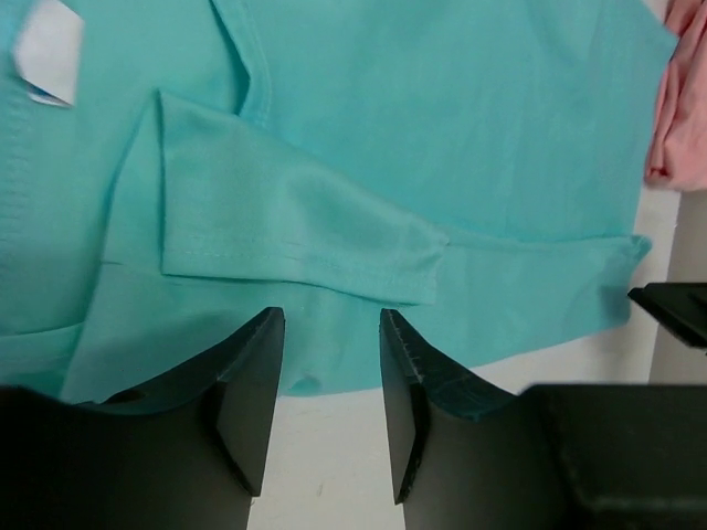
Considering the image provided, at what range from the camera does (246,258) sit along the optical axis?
0.174m

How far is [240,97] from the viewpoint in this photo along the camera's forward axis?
0.566 ft

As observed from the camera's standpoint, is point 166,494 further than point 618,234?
No

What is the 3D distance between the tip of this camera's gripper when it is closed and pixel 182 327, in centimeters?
5.9

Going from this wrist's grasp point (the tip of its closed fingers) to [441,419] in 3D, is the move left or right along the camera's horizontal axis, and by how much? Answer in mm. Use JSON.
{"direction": "right", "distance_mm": 18}

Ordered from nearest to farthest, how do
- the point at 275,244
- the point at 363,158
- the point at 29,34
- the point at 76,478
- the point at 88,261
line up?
the point at 76,478 → the point at 29,34 → the point at 88,261 → the point at 275,244 → the point at 363,158

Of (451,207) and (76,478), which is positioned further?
(451,207)

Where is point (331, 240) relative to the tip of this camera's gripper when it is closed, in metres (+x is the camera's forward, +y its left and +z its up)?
(0.056, 0.001, 0.030)

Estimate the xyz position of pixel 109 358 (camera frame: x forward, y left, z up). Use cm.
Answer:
(14.8, 8.1, -3.1)

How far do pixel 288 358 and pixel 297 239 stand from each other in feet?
0.183

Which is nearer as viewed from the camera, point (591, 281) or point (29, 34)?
point (29, 34)

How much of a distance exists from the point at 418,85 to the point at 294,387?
174 millimetres

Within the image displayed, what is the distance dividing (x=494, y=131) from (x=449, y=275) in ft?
0.341

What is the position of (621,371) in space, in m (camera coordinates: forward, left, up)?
(0.561, -0.361, -0.134)

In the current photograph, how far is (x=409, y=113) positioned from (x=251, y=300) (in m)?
0.136

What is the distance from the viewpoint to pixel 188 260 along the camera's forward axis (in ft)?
0.524

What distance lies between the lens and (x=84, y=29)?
136mm

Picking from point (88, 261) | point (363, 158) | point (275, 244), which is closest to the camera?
point (88, 261)

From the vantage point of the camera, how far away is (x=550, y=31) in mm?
325

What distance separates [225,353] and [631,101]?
51.0 centimetres

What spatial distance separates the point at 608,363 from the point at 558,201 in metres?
0.268

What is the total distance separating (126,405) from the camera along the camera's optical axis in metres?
0.065

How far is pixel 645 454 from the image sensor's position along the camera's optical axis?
0.031m

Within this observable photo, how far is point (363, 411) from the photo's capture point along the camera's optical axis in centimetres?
25.0

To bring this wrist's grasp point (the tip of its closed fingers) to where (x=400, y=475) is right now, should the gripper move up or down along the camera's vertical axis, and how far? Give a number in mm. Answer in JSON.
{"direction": "down", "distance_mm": 28}

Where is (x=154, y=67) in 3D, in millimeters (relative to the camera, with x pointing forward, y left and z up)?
(151, 67, 71)

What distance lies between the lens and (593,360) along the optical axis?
48.6 cm
